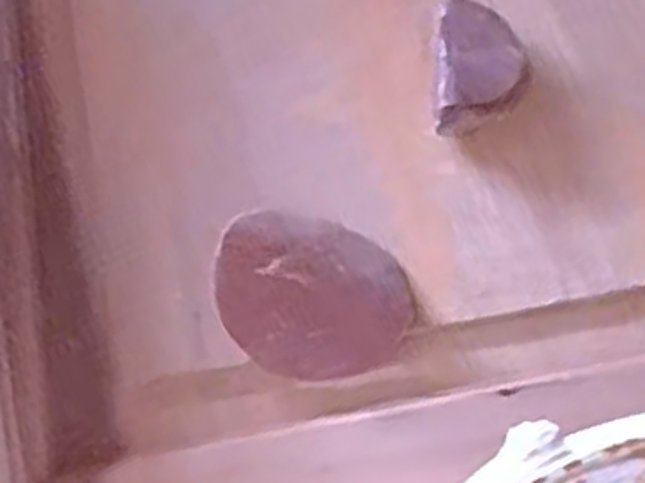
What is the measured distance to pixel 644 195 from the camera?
1.665ft

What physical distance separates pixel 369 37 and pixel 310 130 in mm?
70

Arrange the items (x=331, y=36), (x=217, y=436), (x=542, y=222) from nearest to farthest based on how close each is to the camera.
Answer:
1. (x=217, y=436)
2. (x=542, y=222)
3. (x=331, y=36)

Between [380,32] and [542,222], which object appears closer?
[542,222]

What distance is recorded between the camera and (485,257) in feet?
1.559

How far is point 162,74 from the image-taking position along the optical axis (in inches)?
21.80

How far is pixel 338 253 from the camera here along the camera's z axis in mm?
460

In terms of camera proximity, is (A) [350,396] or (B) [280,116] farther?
(B) [280,116]

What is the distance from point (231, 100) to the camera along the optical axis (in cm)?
53.9

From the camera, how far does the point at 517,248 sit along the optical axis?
1.566 ft

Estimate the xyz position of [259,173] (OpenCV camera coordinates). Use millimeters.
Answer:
(-31, -33, 510)

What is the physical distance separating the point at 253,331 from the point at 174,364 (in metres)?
0.035

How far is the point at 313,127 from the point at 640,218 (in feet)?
0.549

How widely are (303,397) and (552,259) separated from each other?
0.434 feet

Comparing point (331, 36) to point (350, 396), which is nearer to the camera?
point (350, 396)

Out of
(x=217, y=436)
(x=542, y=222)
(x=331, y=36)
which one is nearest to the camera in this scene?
(x=217, y=436)

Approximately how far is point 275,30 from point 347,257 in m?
0.164

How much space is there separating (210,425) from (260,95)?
7.41 inches

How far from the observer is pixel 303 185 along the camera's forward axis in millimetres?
506

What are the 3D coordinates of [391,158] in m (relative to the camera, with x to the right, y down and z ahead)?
(0.034, -0.041, 0.512)

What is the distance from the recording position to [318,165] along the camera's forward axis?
1.679 ft

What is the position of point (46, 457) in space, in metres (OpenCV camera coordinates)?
(-0.105, 0.083, 0.407)

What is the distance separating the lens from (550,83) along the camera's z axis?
53.8 cm
